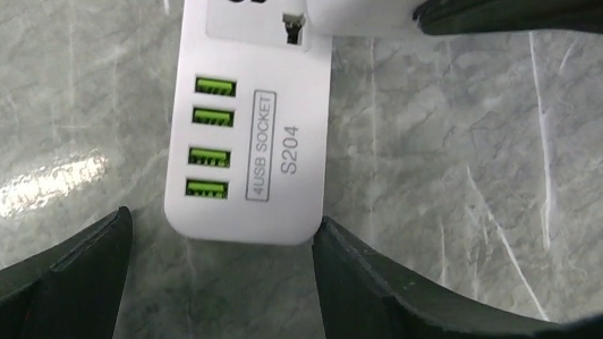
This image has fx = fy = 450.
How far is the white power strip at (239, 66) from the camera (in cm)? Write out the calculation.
Actual span ≈ 4.7 cm
Opposite edges: (178, 63), (329, 72)
Span in the image = √((329 − 178)² + (72 − 63)²) = 151 px
Distance = focal length × actual span ÷ span in the image = 450 × 4.7 ÷ 151 = 14.0 cm
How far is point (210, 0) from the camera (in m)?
0.137
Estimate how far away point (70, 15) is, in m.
0.160
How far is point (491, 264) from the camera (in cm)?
17.9
